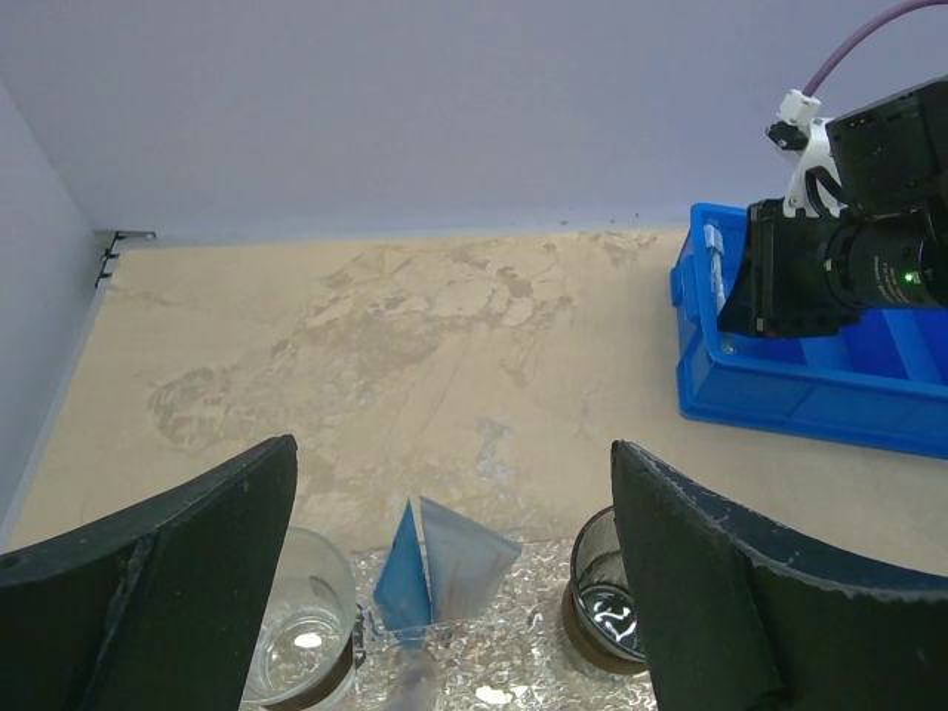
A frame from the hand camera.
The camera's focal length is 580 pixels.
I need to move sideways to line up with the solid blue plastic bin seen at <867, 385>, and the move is 0.293 m to the right.
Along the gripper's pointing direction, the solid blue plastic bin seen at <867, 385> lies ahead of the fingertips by 0.185 m.
